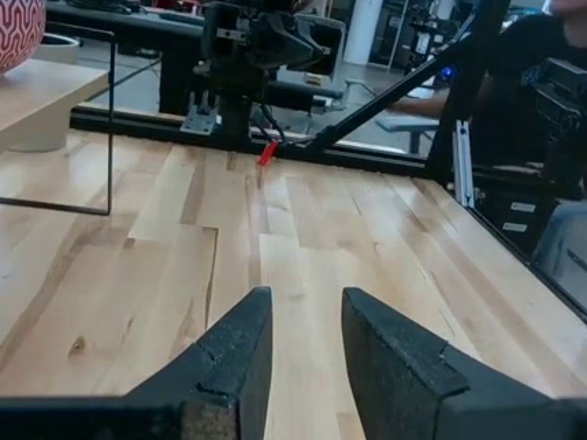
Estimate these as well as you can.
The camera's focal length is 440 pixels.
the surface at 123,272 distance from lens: 376 millimetres
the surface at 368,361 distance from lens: 85 millimetres
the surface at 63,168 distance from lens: 546 millimetres
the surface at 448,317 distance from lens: 405 millimetres
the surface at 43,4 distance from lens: 306 millimetres
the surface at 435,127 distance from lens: 777 millimetres
